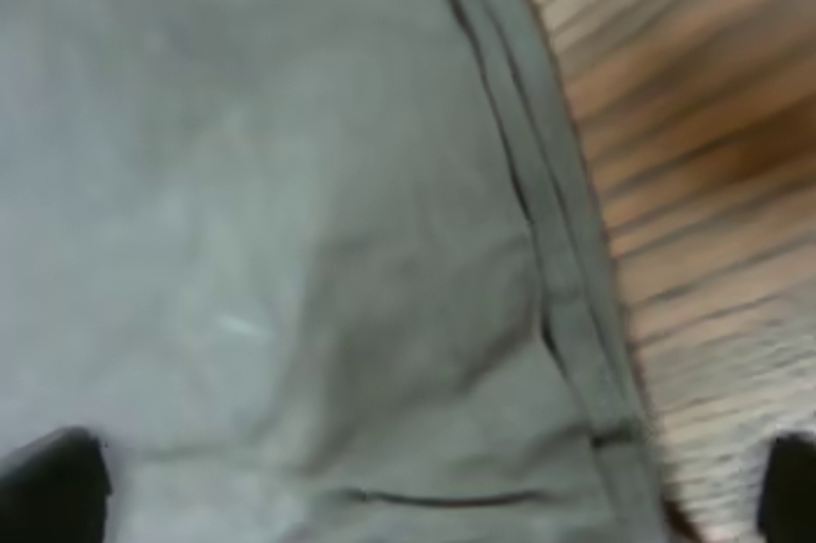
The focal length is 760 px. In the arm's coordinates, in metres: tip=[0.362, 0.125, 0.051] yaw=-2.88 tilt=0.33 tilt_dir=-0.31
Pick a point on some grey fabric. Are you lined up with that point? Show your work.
Grey fabric: pixel (143, 187)
Where the gripper would land: (518, 295)
Offset right in the picture ≈ -0.087 m
Offset up in the picture ≈ 0.015 m
Picture right, in the arm's axes = (cos(yaw), sin(yaw)) = (cos(-2.88), sin(-2.88)) = (-0.966, -0.259)
Picture up, in the arm's axes = (-sin(yaw), cos(yaw)) = (0.259, -0.966)
Move = offset right × picture right + offset up × picture up = -0.087 × (-0.966, -0.259) + 0.015 × (0.259, -0.966) = (0.088, 0.008) m
Target = tip + move = (0.362, 0.125) + (0.088, 0.008) = (0.450, 0.133) m
Length of the move = √(0.088² + 0.008²) = 0.088 m
Lined up (within 0.02 m)? 0.088 ≥ 0.02, so no
